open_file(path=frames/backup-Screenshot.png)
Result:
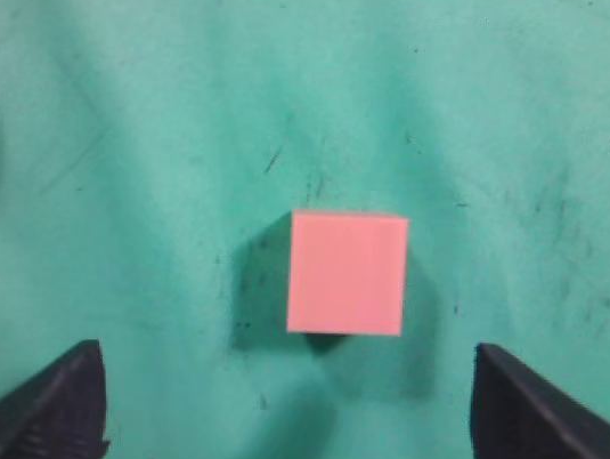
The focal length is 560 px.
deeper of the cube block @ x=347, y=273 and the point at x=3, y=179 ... the point at x=3, y=179
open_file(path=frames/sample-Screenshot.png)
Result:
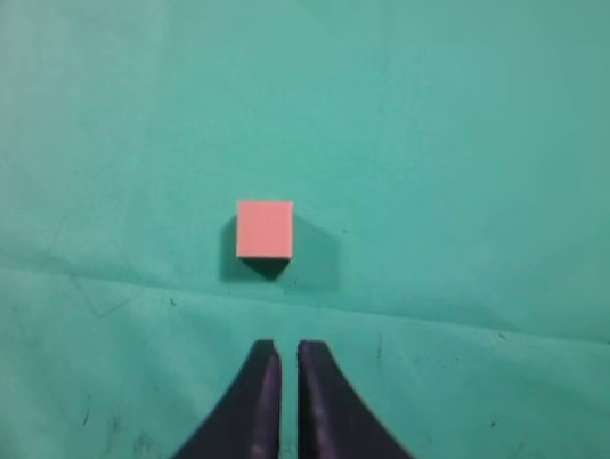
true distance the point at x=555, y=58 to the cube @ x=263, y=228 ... 219 mm
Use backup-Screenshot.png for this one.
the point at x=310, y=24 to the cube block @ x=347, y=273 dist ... 80 mm
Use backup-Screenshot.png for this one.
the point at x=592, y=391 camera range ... 184 mm
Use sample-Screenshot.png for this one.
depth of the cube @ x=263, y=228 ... 304 mm
